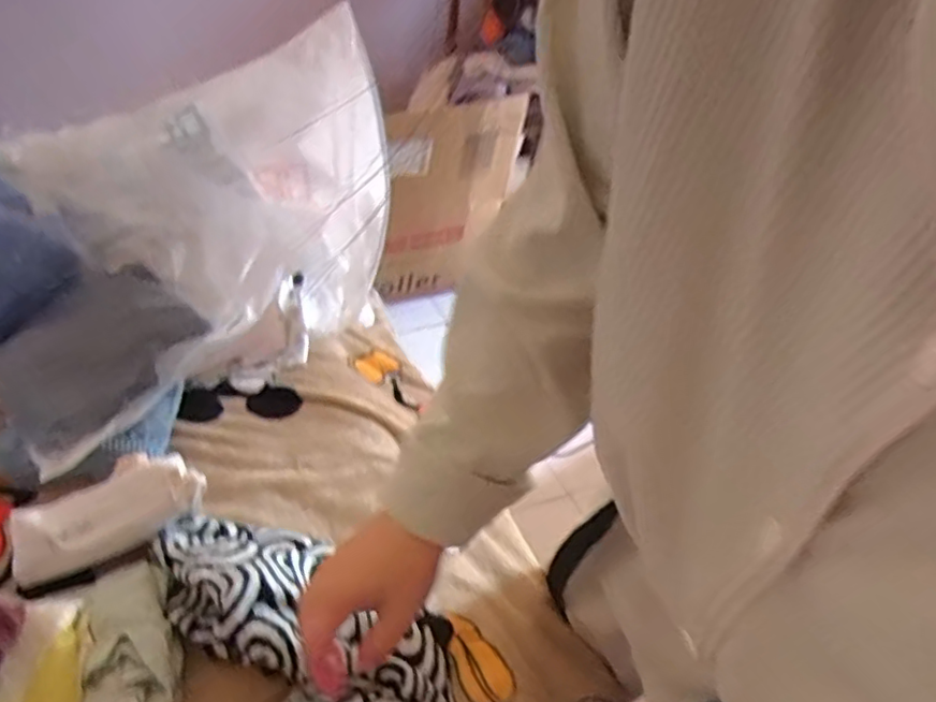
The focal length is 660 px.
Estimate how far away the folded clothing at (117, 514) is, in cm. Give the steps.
Edges: (10, 562), (204, 476)
Physical span ≈ 18.4 cm
Span in the image = √((204 - 10)² + (562 - 476)²) = 212 px
Depth = focal length × physical span / span in the image = 660 × 18.4 / 212 = 57.3 cm
